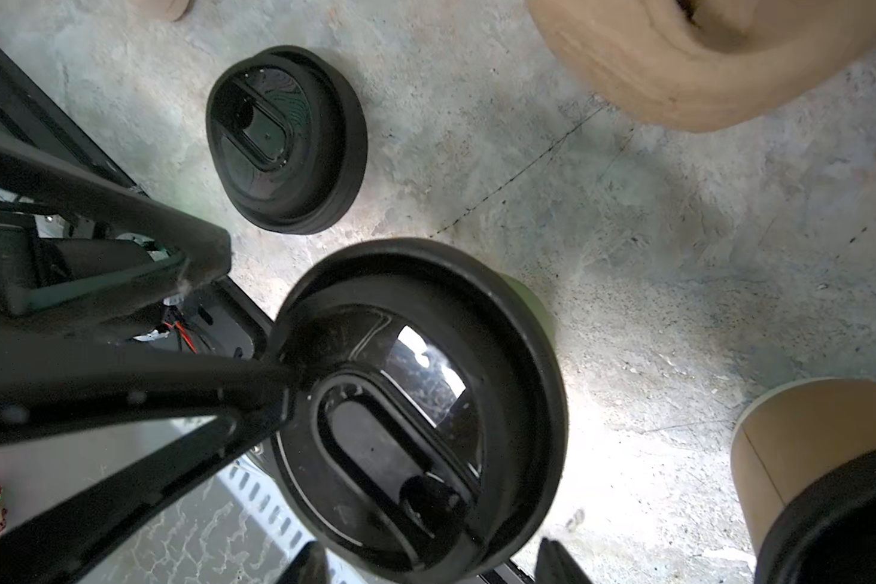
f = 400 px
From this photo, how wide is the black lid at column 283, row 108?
approx. 8 centimeters
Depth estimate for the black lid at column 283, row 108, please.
approx. 20 centimeters
